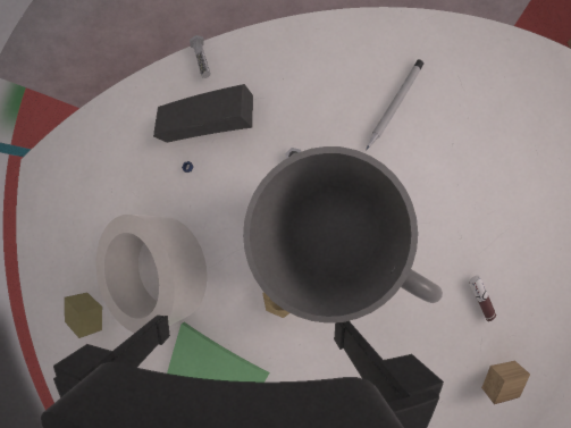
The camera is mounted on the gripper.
Question: Which one is closer to the lens, the pen near 395,102 or the tile near 209,359, in this image?
Answer: pen

Question: camera to the mug near 333,236 distance pls
[millimetres] Number only.
Answer: 180

Question: Determine the distance from the pen near 395,102 to the block near 206,114. [millimetres] Number only.
Answer: 158

